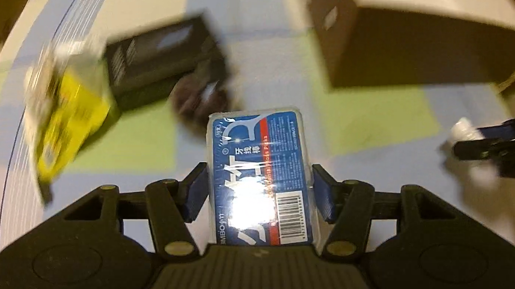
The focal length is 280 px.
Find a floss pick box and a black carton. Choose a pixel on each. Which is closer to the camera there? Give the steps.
Floss pick box: at (259, 173), depth ≈ 13.0 cm
Black carton: at (167, 62), depth ≈ 25.4 cm
Compare the depths: 13.0 < 25.4
Closer: floss pick box
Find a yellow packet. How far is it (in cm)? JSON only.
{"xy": [66, 118], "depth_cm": 23.3}
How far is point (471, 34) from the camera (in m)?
0.234
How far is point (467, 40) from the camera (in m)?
0.241
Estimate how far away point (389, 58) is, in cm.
26.2
